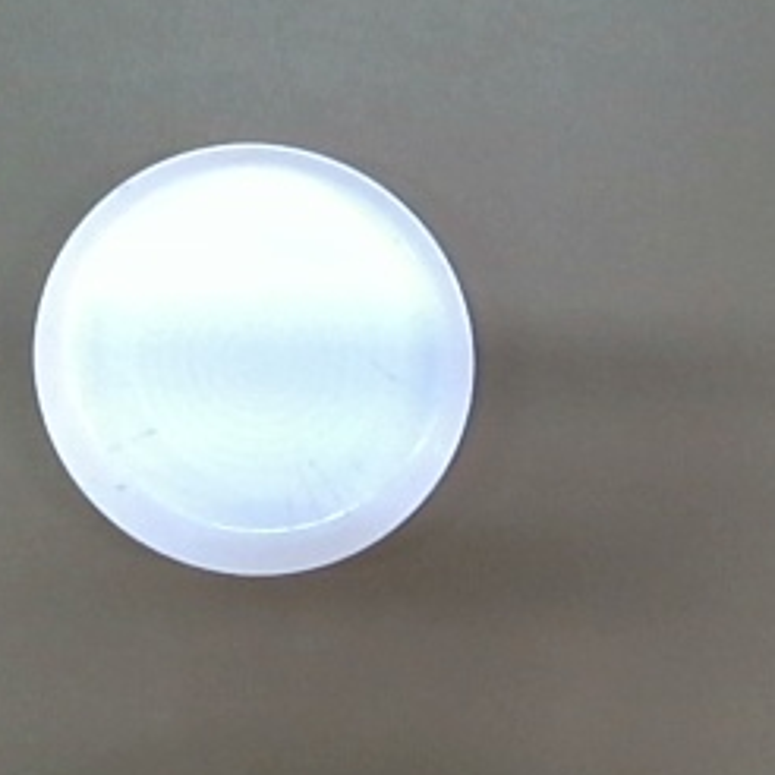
Question: is the pink plate thinner than 3 inches across
Answer in JSON.
Answer: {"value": false}

